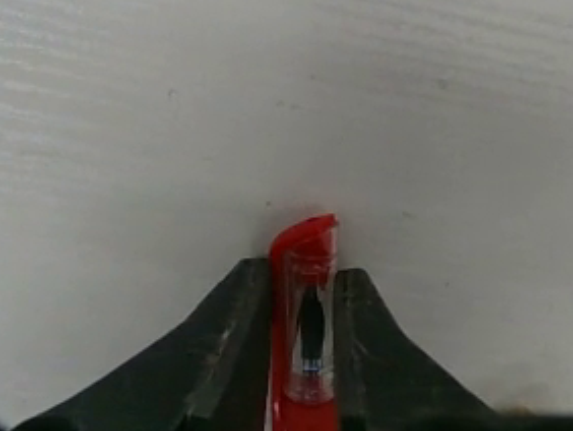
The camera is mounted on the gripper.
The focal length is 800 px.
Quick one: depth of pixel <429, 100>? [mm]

The camera is 142 millimeters from pixel <429, 100>.

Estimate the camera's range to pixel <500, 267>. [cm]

Roughly 15.4 centimeters from the viewpoint.

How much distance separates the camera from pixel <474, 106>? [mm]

Depth: 143 millimeters.

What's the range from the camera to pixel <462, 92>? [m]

0.142 meters or so.

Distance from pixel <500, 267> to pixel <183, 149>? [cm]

They're about 6.5 centimeters apart.

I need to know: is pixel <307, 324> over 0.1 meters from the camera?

Yes.

